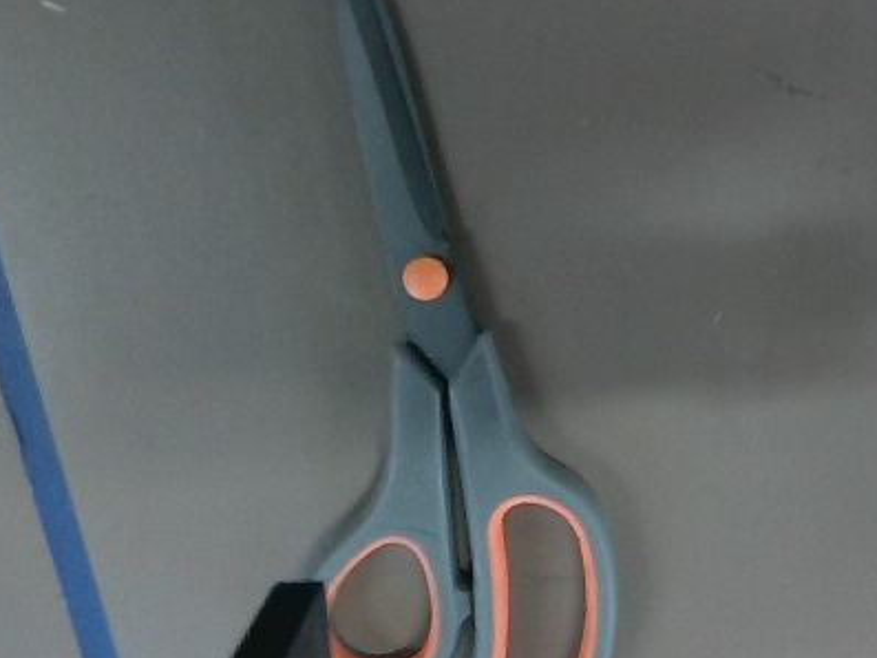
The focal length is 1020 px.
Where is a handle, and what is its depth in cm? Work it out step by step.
Position in the image: (506, 475)
Opposite edges: (472, 544), (606, 533)
Apparent size = √((606 - 472)² + (544 - 533)²) = 134 px
Physical size ≈ 3.1 cm
Depth = focal length · physical size / apparent size = 1020 · 3.1 / 134 = 23.6 cm
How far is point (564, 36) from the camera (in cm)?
21.7
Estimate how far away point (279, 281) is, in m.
0.24
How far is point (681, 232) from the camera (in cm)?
22.5
